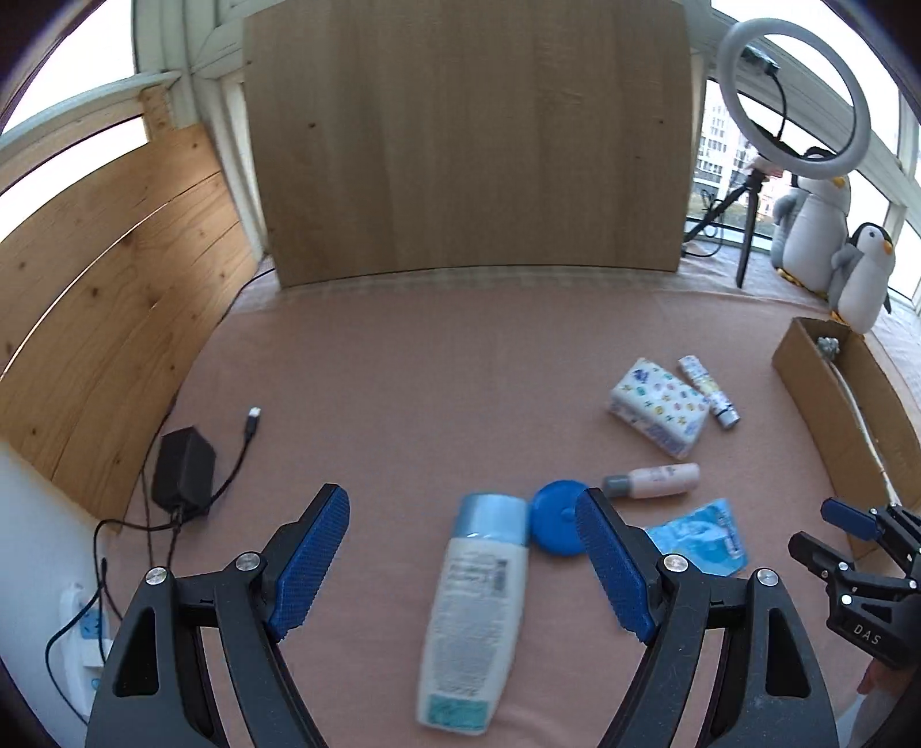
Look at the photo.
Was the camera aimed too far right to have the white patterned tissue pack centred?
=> No
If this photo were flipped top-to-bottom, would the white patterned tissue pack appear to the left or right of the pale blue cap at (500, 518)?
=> Right
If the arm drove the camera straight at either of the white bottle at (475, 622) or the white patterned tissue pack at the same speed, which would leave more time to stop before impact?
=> The white patterned tissue pack
